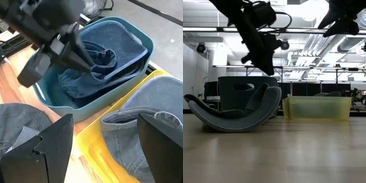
- Does reaching the blue hat at pixel 116,41 mean moving the hand left or right?
A: right
B: left
- A: right
- The grey hat at pixel 175,106: still ahead of the fingertips after they advance 30 centimetres in the direction they face?
A: No
B: Yes
- A: No
- how far forward along the gripper's pointing direction is the blue hat at pixel 116,41 relative to the finger tips
A: 17.5 centimetres
B: 33.7 centimetres
- B: 33.7 centimetres
